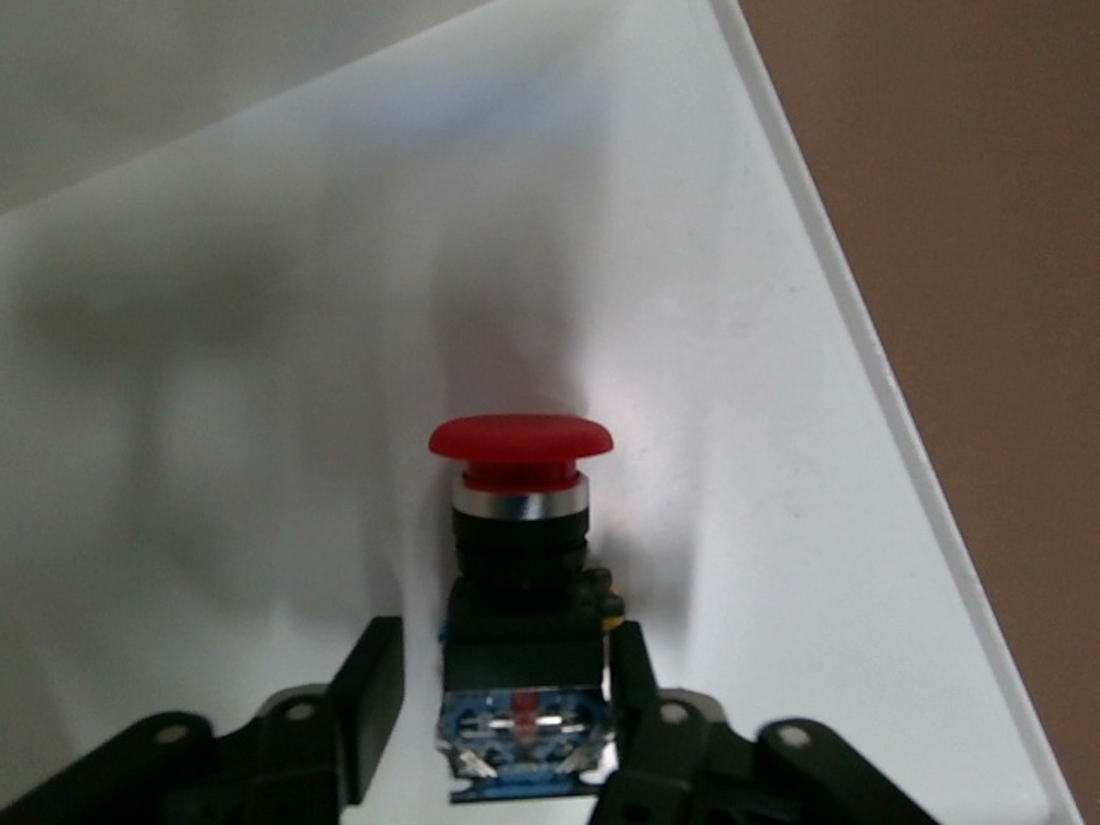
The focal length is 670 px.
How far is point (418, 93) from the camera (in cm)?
15.7
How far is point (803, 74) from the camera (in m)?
0.17
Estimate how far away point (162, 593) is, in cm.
16.5
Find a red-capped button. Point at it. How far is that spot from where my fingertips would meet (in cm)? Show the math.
Where the fingertips would meet: pixel (510, 657), depth ≈ 16.4 cm
Red-capped button: pixel (513, 454), depth ≈ 13.6 cm
Ahead = object depth − fingertip depth = 13.6 − 16.4 = -2.8 cm
Right of the fingertips ≈ 0.2 cm
Down from the fingertips ≈ -5.2 cm
Straight-line distance = √(ahead² + right² + down²) = √((-2.8)² + 0.2² + (-5.2)²) = 5.9 cm
